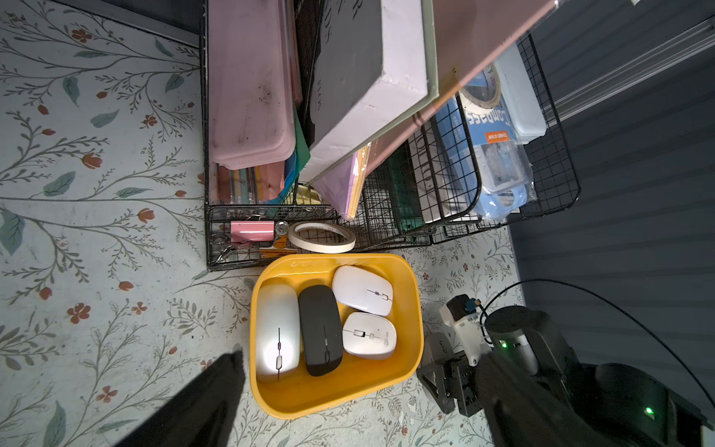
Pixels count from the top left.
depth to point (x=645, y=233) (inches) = 19.9
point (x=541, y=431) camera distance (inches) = 2.6
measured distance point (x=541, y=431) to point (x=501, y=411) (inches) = 0.7
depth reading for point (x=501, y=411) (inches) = 3.3
